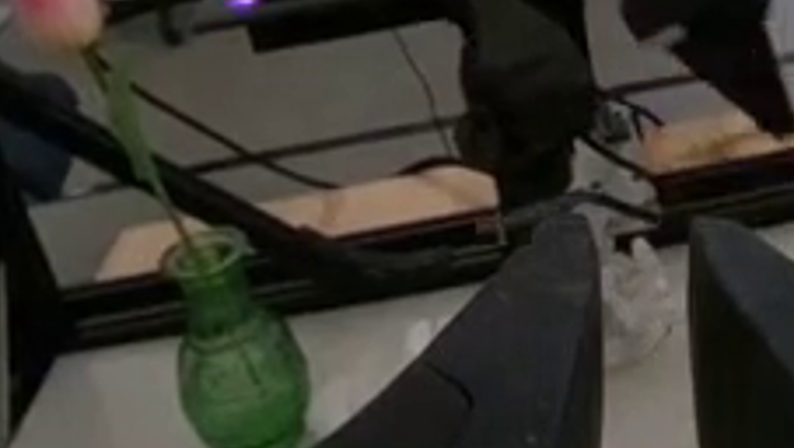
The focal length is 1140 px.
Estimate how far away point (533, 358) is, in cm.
7.5
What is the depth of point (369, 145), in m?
2.98
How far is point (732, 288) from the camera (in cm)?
8.7
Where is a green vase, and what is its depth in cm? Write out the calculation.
Pixel: (239, 362)
Edges: (181, 356), (296, 341)
Size in pixels = √((296 − 181)² + (356 − 341)²) = 116 px
Physical size ≈ 6.4 cm
Depth = focal length × physical size ÷ size in pixels = 1140 × 6.4 ÷ 116 = 62.9 cm
